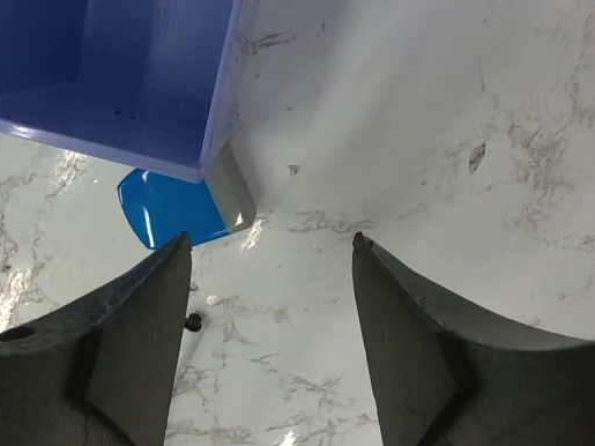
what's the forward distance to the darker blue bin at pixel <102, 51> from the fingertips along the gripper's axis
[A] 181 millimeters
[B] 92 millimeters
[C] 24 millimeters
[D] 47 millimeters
B

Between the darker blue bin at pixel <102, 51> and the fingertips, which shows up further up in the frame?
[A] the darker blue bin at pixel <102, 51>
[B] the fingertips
A

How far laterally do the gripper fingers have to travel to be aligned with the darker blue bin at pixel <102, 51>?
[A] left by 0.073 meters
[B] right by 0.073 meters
A

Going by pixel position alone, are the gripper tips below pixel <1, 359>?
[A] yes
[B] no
B

